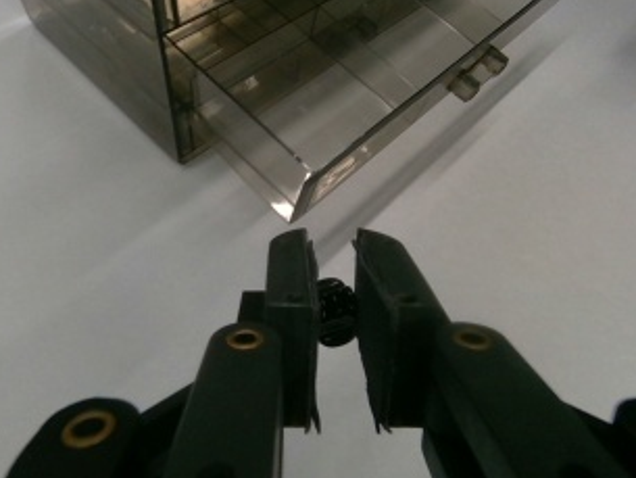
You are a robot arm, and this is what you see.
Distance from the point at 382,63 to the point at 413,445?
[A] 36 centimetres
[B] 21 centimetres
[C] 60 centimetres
B

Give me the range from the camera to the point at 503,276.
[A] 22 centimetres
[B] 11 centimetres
A

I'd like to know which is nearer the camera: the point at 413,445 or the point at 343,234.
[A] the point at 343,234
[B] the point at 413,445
B

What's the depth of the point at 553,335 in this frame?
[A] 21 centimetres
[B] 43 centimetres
A

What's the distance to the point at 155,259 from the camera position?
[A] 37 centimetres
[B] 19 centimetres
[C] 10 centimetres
B

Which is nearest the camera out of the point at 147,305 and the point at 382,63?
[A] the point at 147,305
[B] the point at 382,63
A

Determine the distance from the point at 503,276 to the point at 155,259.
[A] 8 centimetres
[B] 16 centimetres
B

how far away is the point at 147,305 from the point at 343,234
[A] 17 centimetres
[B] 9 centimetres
B

